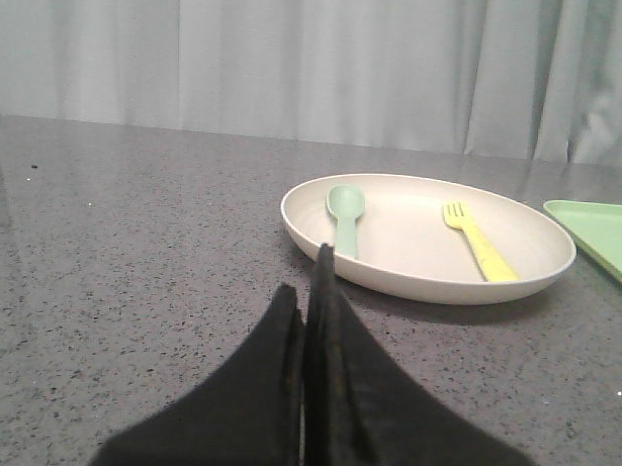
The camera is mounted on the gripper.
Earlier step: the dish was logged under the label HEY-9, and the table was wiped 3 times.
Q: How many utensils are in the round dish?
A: There are two utensils in the dish.
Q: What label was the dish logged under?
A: HEY-9
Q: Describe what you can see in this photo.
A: A pale, cream-coloured round dish sits on a dark speckled surface, holding a green spoon and a yellow fork. Part of a green object shows at the right edge, and a whitish curtain-like backdrop hangs behind. The dark gripper reaches in from the bottom of the view.
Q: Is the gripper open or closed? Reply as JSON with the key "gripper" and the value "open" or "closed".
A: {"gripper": "closed"}
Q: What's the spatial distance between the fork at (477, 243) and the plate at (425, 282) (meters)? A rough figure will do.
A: 0.13 m.
